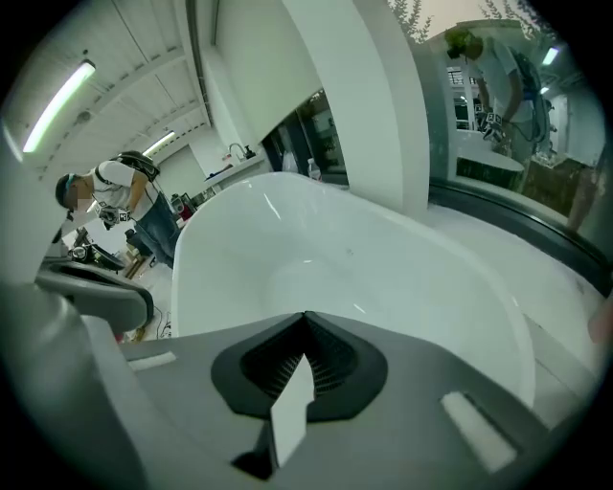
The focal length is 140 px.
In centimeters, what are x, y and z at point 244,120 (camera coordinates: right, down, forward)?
(-72.7, -142.1, 129.8)

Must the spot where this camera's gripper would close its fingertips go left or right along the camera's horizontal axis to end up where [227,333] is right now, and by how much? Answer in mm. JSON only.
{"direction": "left", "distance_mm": 40}

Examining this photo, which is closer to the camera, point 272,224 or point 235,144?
point 272,224

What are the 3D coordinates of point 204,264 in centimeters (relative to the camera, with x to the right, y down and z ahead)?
(-47.2, 10.1, 57.7)

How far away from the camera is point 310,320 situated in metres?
0.095

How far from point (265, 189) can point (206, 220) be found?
40.4cm

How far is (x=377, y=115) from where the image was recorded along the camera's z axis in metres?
0.253

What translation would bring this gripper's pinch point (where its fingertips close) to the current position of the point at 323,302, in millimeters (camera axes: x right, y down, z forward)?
(86, 250, 583)

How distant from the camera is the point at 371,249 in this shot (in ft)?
1.416

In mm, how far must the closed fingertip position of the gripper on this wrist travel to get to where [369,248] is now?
389

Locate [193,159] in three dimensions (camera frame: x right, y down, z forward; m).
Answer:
(-3.668, -2.693, 3.572)

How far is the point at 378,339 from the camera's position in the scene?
6.4cm

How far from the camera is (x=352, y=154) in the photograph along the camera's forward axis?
0.396 m

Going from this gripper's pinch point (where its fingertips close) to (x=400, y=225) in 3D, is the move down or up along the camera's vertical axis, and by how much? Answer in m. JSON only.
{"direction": "up", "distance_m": 0.093}

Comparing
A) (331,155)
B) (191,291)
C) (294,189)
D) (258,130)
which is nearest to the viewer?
(191,291)

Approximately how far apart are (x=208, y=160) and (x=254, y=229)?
4.737 metres

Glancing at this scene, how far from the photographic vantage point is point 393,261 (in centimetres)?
36.1

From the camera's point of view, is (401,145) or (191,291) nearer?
(401,145)

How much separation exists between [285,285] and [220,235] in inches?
19.11

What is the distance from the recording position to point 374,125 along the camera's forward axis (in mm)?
280

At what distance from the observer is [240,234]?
85.4cm

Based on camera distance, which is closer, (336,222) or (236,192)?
(336,222)

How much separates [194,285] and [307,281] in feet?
1.831

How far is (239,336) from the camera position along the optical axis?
0.069 m

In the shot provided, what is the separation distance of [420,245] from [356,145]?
321 mm

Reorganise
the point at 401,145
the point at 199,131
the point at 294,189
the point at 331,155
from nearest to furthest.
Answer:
1. the point at 401,145
2. the point at 294,189
3. the point at 331,155
4. the point at 199,131

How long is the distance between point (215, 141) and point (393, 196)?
5409 millimetres
